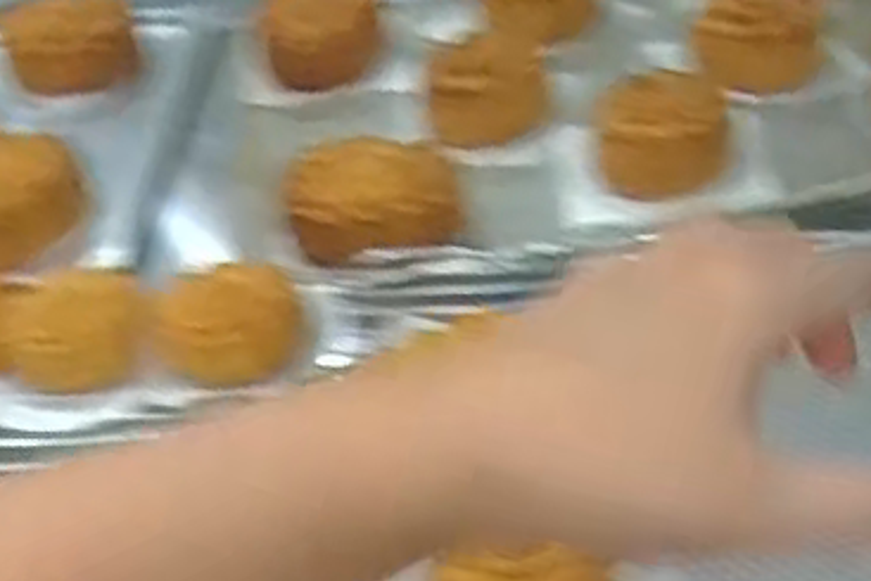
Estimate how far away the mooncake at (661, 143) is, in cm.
68.2
